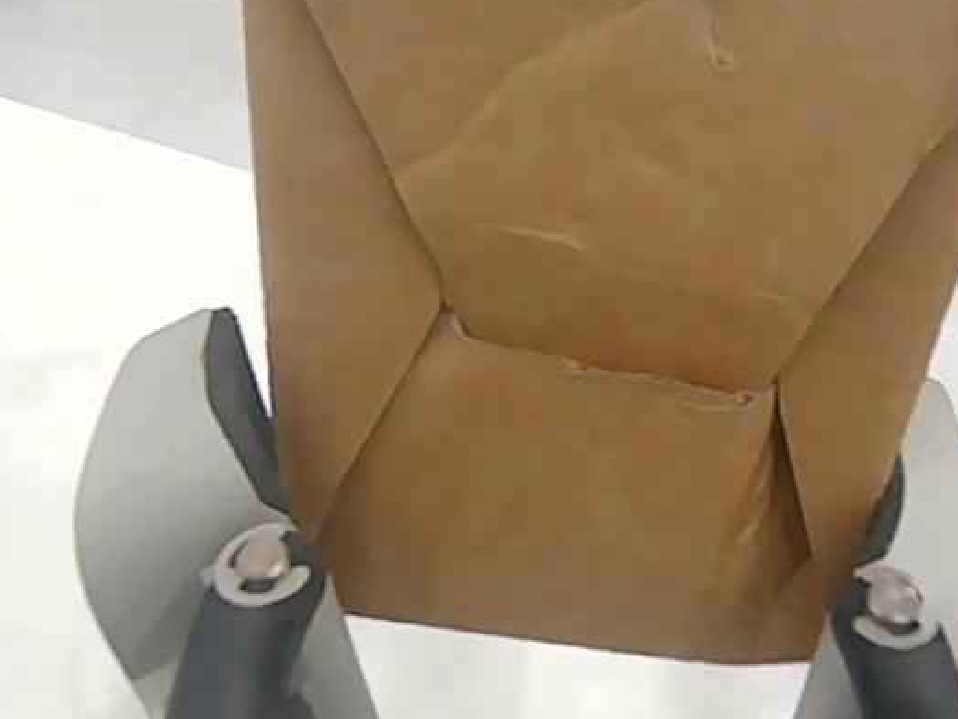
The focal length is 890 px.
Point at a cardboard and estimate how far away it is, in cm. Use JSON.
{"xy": [626, 149], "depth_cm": 8.6}
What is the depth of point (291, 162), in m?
0.090
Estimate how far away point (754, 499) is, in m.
0.104
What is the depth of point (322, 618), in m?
0.087
